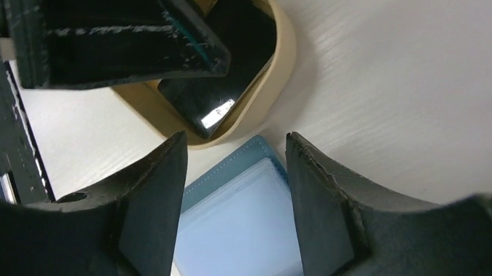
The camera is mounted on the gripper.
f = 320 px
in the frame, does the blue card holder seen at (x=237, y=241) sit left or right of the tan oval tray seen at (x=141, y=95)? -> Right
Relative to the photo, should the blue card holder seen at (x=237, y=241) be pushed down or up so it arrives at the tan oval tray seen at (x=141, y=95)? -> Up
